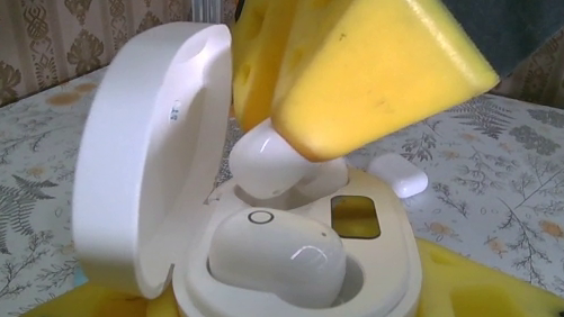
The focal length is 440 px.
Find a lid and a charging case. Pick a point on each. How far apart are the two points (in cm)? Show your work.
Lid: at (153, 136), depth: about 5.2 cm
Charging case: at (149, 206), depth: about 5.7 cm
Difference in the image plane: about 1.0 cm
Depth difference = 5.7 - 5.2 = 0.5 cm
Straight-line distance = sqrt(difference in the image plane^2 + depth difference^2) = sqrt(1.0^2 + 0.5^2) = 1.1 cm
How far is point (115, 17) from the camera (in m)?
0.689
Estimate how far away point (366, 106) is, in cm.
7.9
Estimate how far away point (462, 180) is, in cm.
45.4
